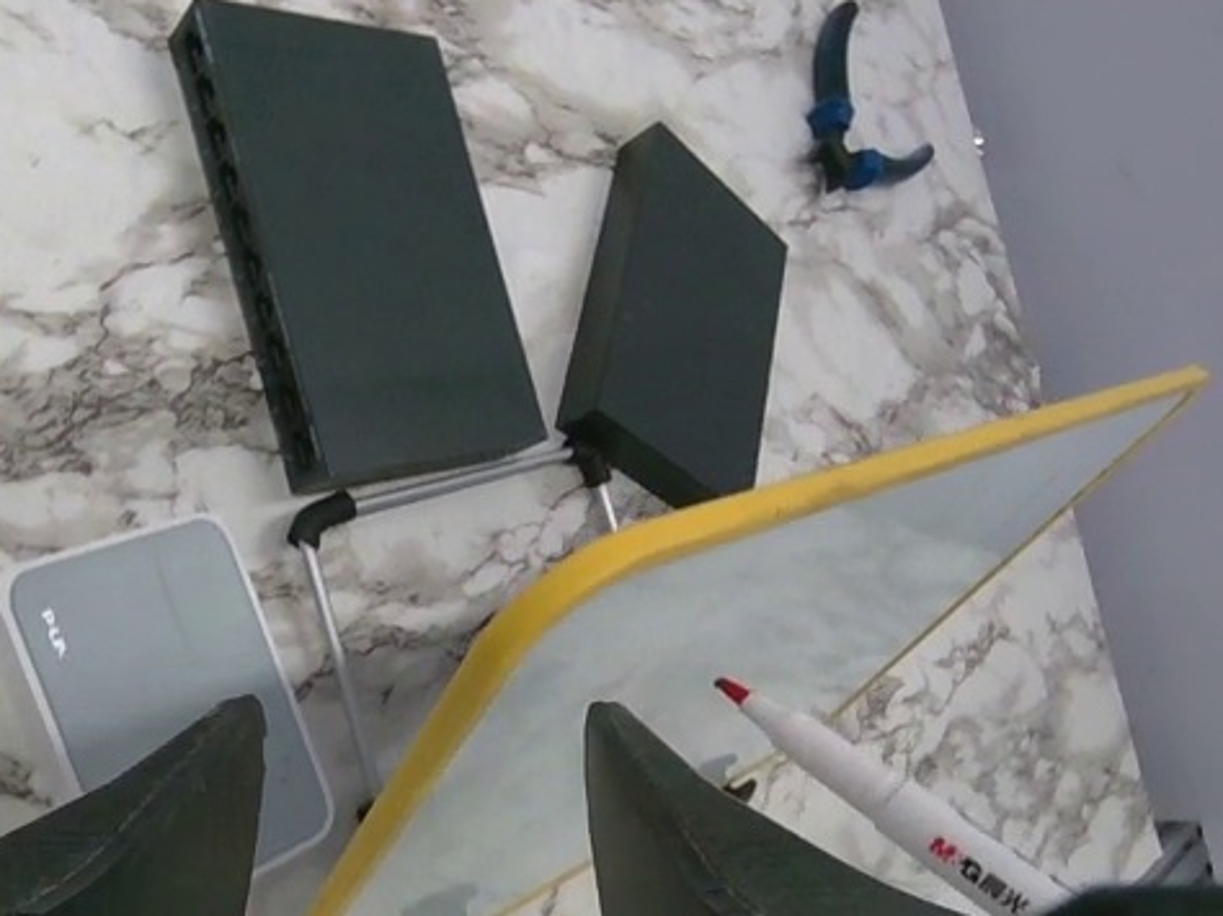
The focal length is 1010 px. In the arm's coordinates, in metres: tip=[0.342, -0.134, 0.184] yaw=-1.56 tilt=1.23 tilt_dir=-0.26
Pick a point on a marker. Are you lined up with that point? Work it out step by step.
Marker: at (943, 842)
Going straight down, the gripper lands at: (75, 792)
Gap right in the picture: about 0.069 m
Gap up in the picture: about -0.017 m
Picture right, in the arm's axes = (cos(yaw), sin(yaw)) = (cos(-1.56), sin(-1.56)) = (0.011, -1.000)
Picture up, in the arm's axes = (-sin(yaw), cos(yaw)) = (1.000, 0.011)
Move = gap right * picture right + gap up * picture up = 0.069 * (0.011, -1.000) + (-0.017) * (1.000, 0.011) = (-0.016, -0.069) m
Goal = tip + move = (0.342, -0.134) + (-0.016, -0.069) = (0.326, -0.203) m
Length of the move = sqrt((-0.016)^2 + (-0.069)^2) = 0.071 m
Lined up (within 0.02 m)? 0.071 >= 0.02, so no
